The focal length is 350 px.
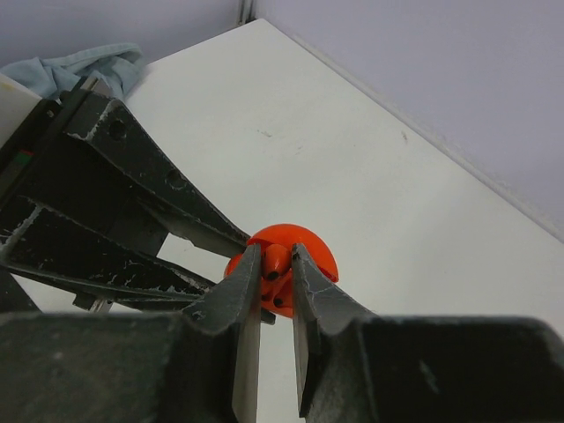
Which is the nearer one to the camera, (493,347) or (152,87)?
(493,347)

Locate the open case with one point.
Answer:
(310, 248)

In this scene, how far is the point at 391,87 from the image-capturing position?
0.71 m

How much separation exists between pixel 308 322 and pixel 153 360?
45 mm

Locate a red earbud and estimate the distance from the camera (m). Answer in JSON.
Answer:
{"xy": [278, 260], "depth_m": 0.140}

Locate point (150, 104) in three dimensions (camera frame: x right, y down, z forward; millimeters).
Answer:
(-232, -191, 603)

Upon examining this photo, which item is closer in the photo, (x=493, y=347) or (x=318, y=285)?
(x=493, y=347)

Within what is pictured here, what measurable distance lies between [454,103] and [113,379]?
29.14 inches

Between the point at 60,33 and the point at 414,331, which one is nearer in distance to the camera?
the point at 414,331

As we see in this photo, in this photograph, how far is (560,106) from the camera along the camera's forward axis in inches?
21.33

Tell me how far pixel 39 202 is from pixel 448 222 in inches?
24.86

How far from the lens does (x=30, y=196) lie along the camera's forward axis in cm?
11.4

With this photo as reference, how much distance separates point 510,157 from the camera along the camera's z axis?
63.6cm

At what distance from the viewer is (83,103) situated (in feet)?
0.41

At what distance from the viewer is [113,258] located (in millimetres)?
130

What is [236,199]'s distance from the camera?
0.54m

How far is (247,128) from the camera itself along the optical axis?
0.62 meters

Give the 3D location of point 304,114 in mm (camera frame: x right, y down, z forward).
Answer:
(45, -194, 677)
